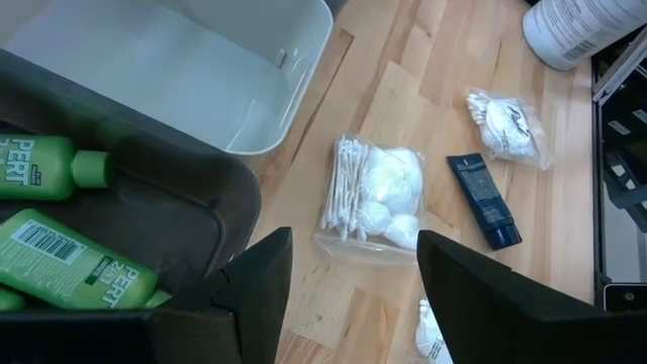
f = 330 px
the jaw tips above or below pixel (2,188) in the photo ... below
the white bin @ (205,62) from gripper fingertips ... 22.4 centimeters
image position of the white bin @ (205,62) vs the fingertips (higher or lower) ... higher
